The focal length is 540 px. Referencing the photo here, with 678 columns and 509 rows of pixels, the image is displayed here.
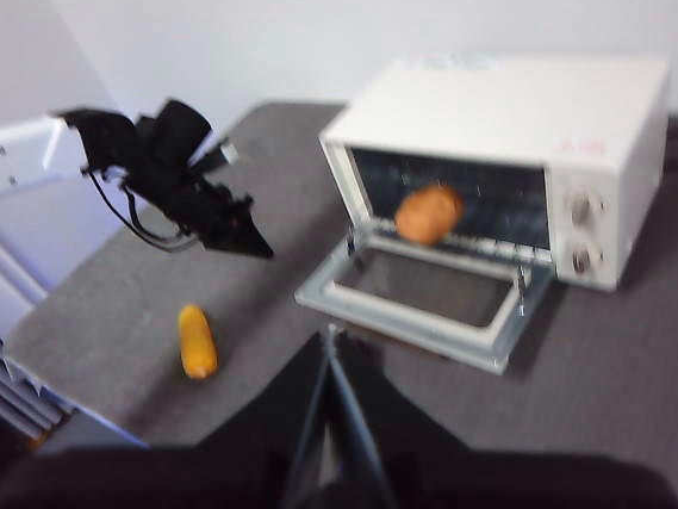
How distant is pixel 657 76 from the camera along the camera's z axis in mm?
580

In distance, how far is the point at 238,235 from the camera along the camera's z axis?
2.362 ft

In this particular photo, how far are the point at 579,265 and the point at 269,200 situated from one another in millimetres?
556

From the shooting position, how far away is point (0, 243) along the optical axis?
1451 millimetres

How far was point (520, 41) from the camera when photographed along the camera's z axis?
0.881m

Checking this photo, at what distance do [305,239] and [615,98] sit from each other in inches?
18.93

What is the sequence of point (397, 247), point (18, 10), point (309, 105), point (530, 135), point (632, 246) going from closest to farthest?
point (530, 135), point (632, 246), point (397, 247), point (309, 105), point (18, 10)

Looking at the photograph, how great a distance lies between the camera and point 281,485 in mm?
71

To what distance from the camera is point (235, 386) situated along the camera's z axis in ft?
2.304

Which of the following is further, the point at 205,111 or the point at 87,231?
the point at 87,231

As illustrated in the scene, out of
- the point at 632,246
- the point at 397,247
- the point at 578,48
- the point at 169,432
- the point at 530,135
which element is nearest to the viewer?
the point at 530,135

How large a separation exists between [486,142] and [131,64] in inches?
46.41

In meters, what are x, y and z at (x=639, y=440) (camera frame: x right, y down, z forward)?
(0.289, 0.179, 0.527)

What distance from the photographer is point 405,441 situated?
0.271ft

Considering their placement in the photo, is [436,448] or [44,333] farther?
[44,333]

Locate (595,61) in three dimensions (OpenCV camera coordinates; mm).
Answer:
(303, -229, 636)

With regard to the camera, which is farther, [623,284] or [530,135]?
[623,284]

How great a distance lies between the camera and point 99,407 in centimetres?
74.1

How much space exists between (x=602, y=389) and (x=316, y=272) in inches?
16.03

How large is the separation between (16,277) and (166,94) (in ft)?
2.156

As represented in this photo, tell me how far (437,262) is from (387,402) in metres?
0.680

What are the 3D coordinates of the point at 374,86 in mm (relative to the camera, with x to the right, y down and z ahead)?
(50, -236, 749)

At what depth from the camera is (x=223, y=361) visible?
2.420 ft
